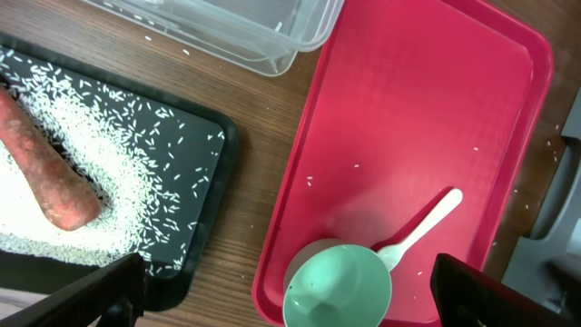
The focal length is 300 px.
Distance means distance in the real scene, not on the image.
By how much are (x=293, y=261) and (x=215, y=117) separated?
0.17 meters

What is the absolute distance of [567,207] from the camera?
38.0 cm

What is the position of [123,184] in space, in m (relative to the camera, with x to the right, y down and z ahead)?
(-0.156, 0.019, 0.271)

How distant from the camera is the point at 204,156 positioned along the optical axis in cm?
28.8

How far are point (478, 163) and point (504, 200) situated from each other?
0.06 meters

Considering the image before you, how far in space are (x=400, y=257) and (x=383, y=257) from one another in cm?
2.5

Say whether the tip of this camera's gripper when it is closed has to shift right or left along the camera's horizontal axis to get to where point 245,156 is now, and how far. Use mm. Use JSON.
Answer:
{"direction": "left", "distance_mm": 46}

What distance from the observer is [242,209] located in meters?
0.31

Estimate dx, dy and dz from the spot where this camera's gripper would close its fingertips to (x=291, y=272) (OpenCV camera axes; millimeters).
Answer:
(2, 78, 207)

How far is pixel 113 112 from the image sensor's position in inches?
10.28

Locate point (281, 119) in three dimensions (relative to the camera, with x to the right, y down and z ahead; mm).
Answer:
(-10, -47, 305)

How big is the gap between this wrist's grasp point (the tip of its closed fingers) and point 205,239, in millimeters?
217

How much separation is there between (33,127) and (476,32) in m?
0.46

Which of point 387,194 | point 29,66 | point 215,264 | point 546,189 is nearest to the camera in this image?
point 29,66

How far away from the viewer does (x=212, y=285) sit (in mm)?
313

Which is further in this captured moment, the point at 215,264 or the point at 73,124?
the point at 215,264

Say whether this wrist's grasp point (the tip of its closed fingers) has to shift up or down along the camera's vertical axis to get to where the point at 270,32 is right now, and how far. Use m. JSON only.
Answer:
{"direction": "up", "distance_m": 0.119}

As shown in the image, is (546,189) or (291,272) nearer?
(291,272)

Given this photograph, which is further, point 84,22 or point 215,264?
point 215,264

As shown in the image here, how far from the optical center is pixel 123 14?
0.25 m

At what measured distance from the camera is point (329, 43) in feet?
0.98

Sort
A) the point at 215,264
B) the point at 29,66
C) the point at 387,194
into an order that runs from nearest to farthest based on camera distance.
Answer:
the point at 29,66
the point at 215,264
the point at 387,194

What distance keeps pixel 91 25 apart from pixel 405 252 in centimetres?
40.0

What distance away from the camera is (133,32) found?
0.26 metres

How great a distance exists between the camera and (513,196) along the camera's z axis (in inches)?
15.93

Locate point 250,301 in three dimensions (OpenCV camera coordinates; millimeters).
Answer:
(-46, 152, 326)

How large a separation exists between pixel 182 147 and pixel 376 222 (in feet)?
0.76
